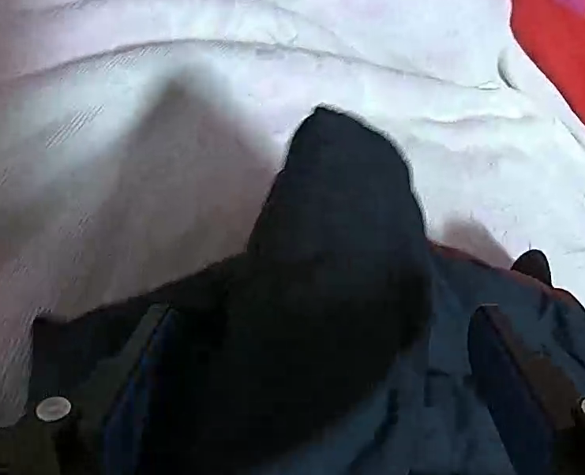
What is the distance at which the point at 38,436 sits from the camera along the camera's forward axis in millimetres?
69

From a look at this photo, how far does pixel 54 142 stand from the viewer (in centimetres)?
15.5

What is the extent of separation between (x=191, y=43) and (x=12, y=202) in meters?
0.110

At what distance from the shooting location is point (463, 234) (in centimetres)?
29.9

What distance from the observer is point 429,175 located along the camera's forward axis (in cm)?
29.9

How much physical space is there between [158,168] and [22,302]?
0.073 m

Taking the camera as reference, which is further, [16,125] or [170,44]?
[170,44]

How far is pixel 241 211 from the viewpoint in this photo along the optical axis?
19.7 cm

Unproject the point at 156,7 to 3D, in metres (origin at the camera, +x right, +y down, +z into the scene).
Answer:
(-0.064, -0.104, 0.200)

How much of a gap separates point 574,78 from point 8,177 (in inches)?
26.66

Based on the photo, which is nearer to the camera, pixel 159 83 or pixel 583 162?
pixel 159 83

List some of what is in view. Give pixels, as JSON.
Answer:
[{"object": "dark navy garment", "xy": [339, 244]}]

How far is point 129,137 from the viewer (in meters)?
0.174

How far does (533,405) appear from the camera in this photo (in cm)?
7.9

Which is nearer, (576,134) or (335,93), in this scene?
(335,93)

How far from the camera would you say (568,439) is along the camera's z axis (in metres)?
0.070

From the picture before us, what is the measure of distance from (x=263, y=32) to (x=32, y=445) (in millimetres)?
231

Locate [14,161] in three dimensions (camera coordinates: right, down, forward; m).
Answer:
(-0.095, -0.023, 0.145)
